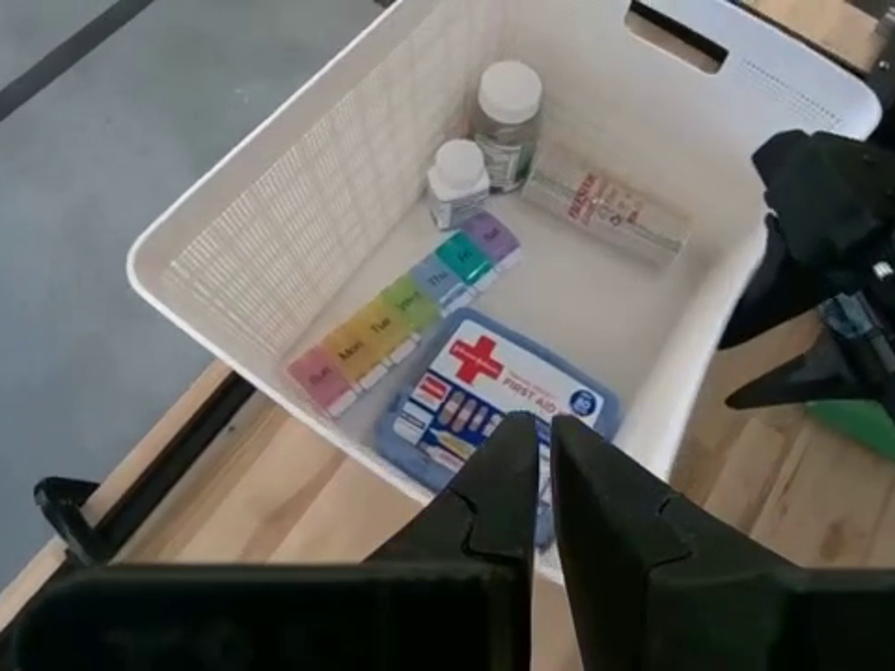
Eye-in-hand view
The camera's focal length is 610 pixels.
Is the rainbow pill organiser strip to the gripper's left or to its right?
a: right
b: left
b: left
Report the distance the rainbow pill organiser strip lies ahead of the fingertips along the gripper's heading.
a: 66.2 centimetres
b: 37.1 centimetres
b: 37.1 centimetres
